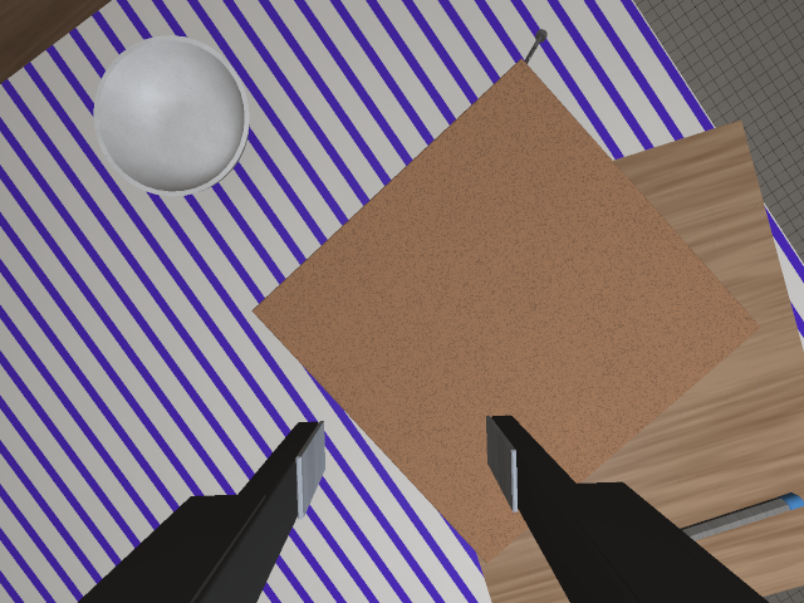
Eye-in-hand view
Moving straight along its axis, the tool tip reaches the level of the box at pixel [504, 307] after 0.051 m.
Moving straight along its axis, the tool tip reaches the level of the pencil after 0.075 m.
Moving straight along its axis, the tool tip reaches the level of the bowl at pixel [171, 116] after 0.076 m.
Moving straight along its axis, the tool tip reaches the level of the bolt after 0.070 m.
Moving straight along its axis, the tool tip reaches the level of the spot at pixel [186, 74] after 0.069 m.
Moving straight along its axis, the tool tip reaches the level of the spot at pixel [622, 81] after 0.074 m.
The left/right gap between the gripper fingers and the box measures 0.060 m to the right.
